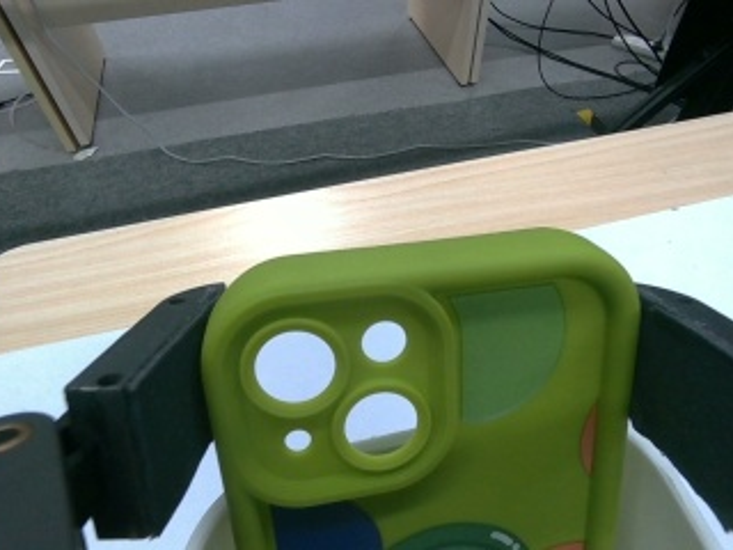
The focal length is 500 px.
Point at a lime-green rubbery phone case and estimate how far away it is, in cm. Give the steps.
Location: (491, 372)
Edges: (205, 389), (628, 389)
Apparent size = 628 - 205 = 423 px
True size ≈ 7.4 cm
Distance from the camera = focal length · true size / apparent size = 500 · 7.4 / 423 = 8.7 cm
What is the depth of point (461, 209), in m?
0.317
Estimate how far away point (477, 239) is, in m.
0.086
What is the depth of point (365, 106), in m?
1.573
